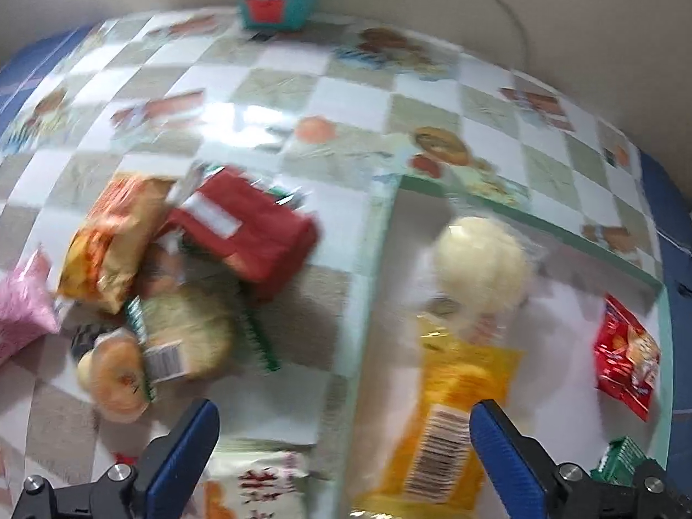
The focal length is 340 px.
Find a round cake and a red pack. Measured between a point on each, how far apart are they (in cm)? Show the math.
Round cake: pixel (116, 373), depth: about 14.5 cm
Red pack: pixel (245, 230), depth: about 15.0 cm
Offset in the image plane: about 10.0 cm
Depth offset = 15.0 - 14.5 = 0.5 cm
Straight-line distance = sqrt(offset in the image plane^2 + depth offset^2) = sqrt(10.0^2 + 0.5^2) = 10.0 cm
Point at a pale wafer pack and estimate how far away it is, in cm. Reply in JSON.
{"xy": [185, 331], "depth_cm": 16.3}
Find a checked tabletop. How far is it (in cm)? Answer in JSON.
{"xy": [256, 93], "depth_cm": 23.7}
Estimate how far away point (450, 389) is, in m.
0.153
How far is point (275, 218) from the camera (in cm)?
15.2
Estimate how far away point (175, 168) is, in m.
0.209
